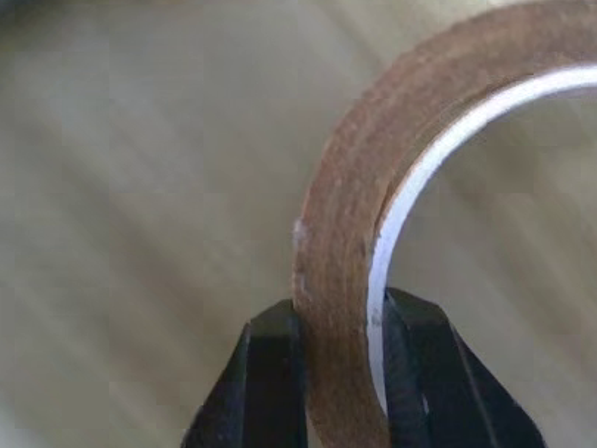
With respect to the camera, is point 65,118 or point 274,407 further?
point 65,118

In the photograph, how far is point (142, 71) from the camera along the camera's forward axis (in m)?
0.11

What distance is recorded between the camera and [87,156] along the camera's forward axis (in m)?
0.11

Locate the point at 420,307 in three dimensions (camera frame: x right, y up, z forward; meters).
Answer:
(0.018, -0.013, 0.087)

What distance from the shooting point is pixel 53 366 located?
0.11 m

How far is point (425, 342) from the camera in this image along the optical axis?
7.9 cm

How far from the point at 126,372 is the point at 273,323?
44 millimetres

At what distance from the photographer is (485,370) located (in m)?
0.07

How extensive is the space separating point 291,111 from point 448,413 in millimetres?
71

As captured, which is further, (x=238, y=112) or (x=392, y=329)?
(x=238, y=112)

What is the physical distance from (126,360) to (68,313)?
1.4 cm

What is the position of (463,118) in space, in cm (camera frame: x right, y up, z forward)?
(2.8, 1.8, 10.2)

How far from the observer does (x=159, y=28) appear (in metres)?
0.11

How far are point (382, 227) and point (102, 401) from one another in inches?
2.53

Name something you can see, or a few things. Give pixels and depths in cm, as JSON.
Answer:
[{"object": "tape", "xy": [335, 226], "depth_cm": 9.8}]

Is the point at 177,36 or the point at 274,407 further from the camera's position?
the point at 177,36

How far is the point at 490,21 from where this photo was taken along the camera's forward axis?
0.349ft

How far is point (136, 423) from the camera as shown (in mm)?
113
